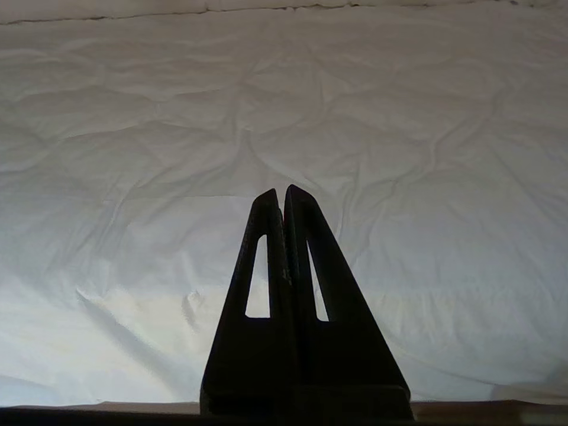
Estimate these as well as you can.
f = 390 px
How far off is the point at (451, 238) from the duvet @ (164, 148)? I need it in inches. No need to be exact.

17

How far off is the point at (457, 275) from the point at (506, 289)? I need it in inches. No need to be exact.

2

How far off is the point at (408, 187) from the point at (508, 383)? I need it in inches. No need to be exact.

11

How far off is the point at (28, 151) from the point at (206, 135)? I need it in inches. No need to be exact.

11

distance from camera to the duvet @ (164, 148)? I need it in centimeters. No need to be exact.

59

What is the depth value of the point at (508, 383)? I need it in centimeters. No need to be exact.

53

